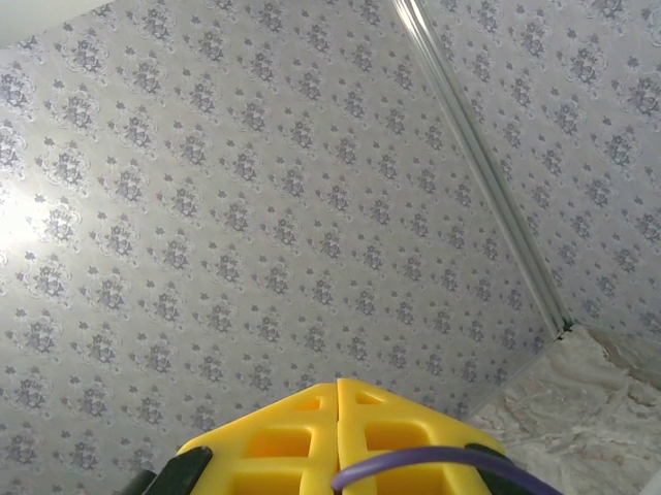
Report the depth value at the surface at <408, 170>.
~30.5 in

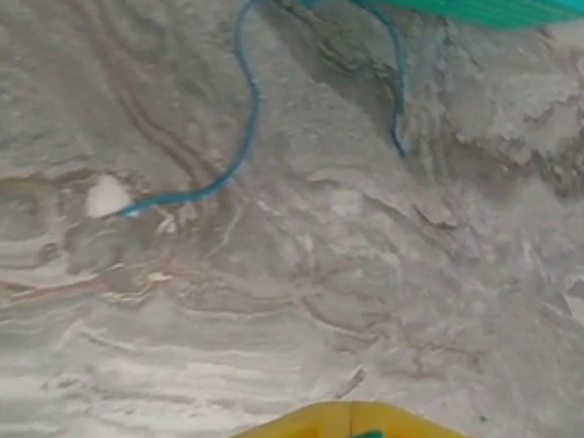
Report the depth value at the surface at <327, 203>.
~14.6 in

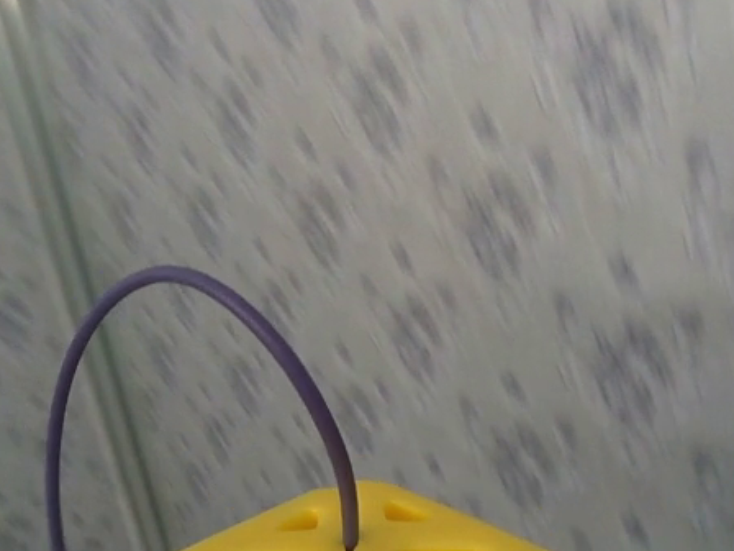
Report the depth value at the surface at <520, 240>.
~11.7 in

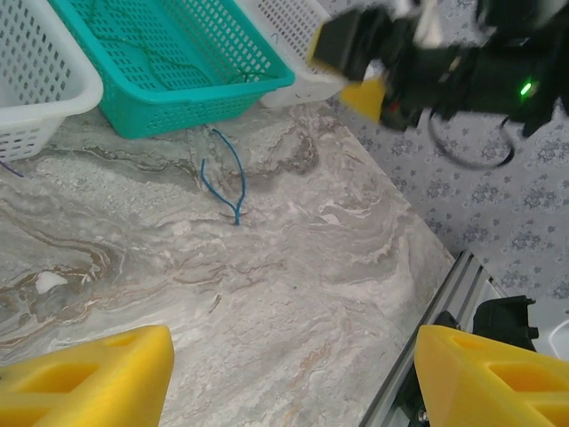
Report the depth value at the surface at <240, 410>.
~12.5 in

